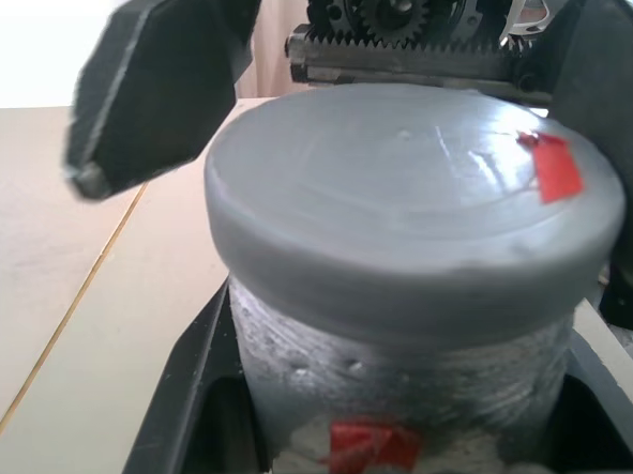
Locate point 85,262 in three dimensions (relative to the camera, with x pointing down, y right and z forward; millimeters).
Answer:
(21, -187, 343)

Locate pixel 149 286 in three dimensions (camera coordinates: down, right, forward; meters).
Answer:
(0.037, -0.125, 0.319)

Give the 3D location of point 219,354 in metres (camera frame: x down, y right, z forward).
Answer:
(0.018, -0.015, 0.065)

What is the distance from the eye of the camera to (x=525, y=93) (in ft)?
0.31

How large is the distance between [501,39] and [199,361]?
0.10m

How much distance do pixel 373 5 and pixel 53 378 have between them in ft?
0.90

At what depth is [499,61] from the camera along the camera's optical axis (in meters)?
0.10

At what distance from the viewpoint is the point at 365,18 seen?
100mm

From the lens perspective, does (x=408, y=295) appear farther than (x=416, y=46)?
No

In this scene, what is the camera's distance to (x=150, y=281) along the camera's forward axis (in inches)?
12.70

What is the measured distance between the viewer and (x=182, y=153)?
7.4 cm

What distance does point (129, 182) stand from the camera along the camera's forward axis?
0.07m

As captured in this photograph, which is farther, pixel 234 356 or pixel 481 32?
pixel 481 32

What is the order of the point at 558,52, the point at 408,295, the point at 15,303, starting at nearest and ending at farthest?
the point at 408,295
the point at 558,52
the point at 15,303

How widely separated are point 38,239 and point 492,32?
1.303ft

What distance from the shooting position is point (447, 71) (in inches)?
3.95

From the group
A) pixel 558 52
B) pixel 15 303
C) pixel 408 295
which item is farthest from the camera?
pixel 15 303

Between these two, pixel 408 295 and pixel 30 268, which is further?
pixel 30 268

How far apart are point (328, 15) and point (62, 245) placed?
346 millimetres

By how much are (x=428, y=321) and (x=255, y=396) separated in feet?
0.09

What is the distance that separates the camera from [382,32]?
100 mm

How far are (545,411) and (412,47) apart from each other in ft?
0.27

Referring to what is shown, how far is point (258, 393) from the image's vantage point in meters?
0.06
